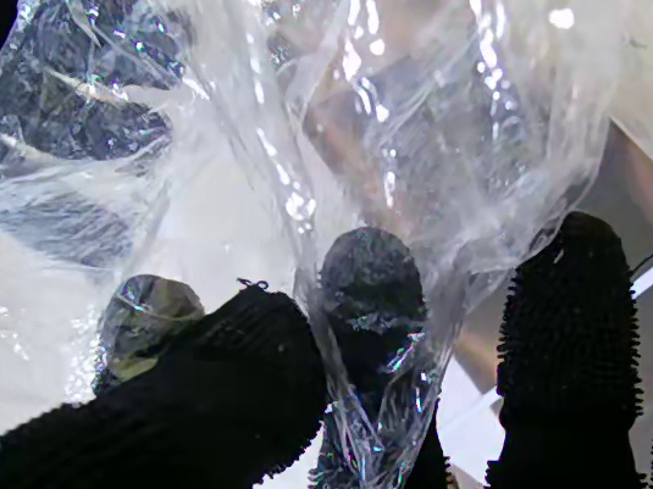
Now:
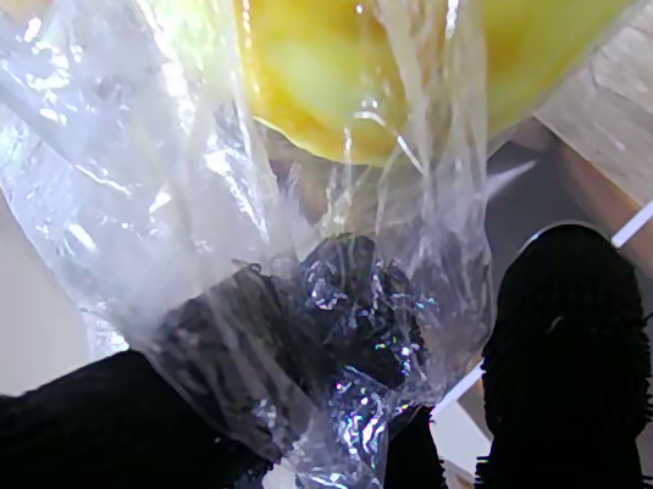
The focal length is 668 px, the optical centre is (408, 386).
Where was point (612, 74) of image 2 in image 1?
out of view
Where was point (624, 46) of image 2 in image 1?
out of view
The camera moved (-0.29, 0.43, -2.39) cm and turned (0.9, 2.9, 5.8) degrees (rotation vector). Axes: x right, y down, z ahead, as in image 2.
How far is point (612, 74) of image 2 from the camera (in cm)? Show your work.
Match in image 1: out of view, so can't triangulate
Depth by eye ≈ 31.6 cm
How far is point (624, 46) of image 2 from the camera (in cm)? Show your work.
Match in image 1: out of view, so can't triangulate
Depth by eye ≈ 27.1 cm
